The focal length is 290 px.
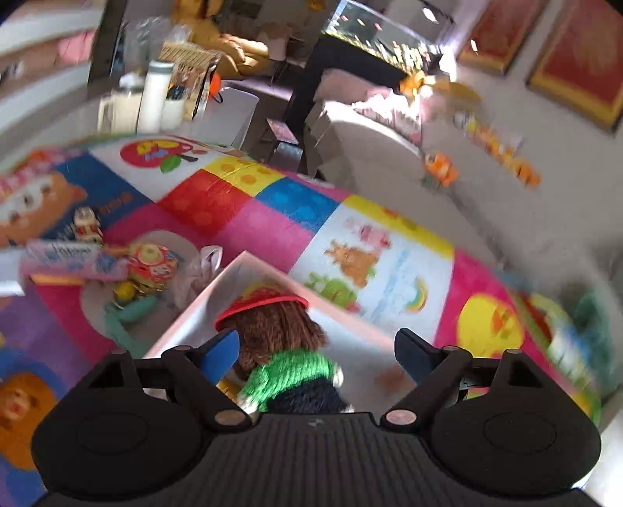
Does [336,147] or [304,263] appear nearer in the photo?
[304,263]

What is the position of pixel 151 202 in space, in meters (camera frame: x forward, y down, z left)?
(0.320, -0.076, 0.208)

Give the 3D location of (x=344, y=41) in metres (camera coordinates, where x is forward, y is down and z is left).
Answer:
(1.693, -1.649, -0.211)

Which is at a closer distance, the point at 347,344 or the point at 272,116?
the point at 347,344

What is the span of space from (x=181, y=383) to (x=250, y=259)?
0.567 feet

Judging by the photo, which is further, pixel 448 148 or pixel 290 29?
pixel 290 29

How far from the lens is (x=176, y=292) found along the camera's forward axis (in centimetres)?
23.0

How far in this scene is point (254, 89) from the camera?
283.4cm

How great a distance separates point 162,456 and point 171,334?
0.137m

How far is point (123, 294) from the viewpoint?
0.712ft

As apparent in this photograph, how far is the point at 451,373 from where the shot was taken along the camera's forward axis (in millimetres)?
72

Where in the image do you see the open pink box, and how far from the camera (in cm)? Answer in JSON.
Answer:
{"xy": [339, 312], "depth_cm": 24.0}

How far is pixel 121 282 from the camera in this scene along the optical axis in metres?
0.219

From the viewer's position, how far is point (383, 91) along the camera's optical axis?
5.680ft

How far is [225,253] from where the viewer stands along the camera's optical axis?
1.041ft

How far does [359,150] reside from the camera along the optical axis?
44.41 inches

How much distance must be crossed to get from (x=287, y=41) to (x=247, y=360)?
3.931 metres

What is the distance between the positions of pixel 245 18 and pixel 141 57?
4.572 meters
